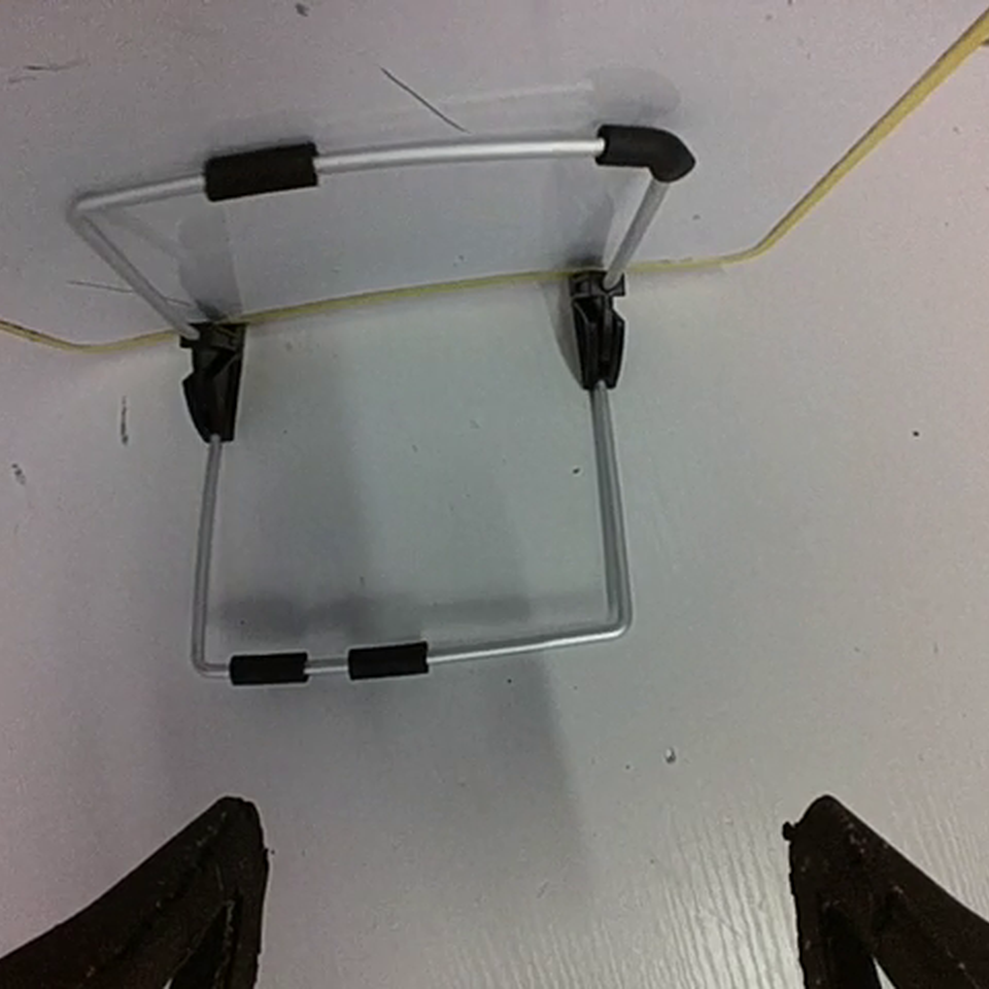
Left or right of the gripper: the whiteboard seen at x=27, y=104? The whiteboard seen at x=27, y=104? left.
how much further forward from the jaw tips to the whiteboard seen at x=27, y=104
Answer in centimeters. 5.9 centimeters.
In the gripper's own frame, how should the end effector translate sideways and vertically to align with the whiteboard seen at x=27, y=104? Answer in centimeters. The gripper should go 10.1 centimeters to the left and 11.2 centimeters up.
